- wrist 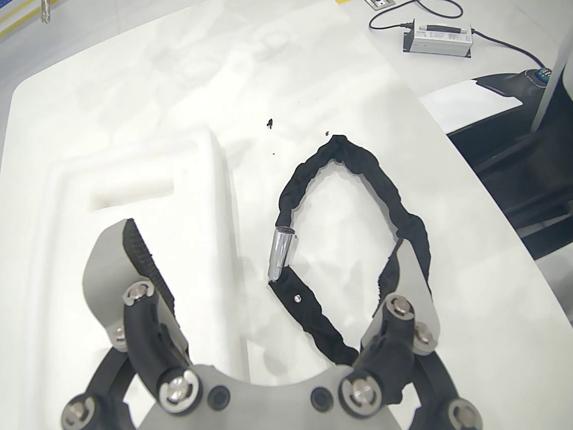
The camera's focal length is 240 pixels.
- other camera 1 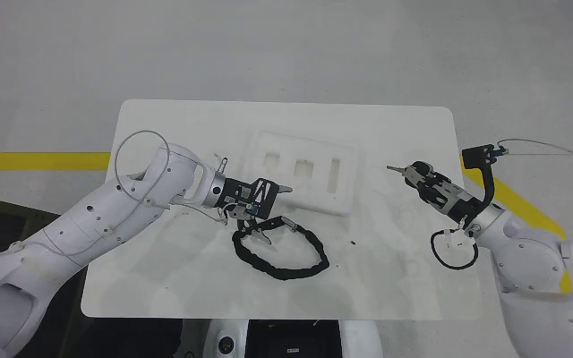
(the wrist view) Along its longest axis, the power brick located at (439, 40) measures 27.4 cm.
